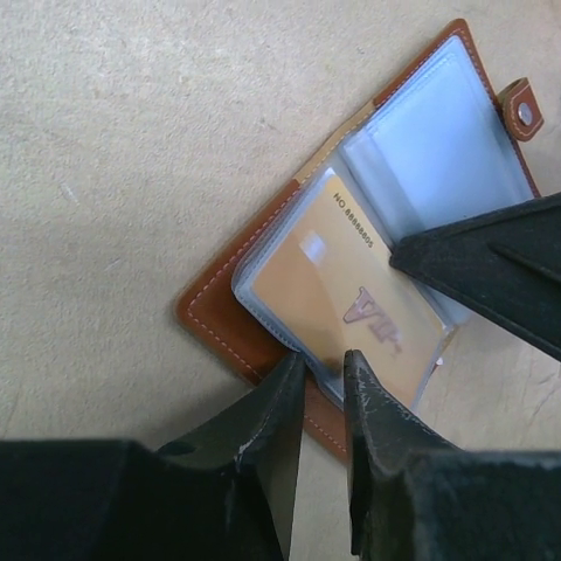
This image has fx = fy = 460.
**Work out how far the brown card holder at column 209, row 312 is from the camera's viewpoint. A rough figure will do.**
137 millimetres

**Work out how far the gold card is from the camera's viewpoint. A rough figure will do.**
152 millimetres

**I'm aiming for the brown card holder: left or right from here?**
Left

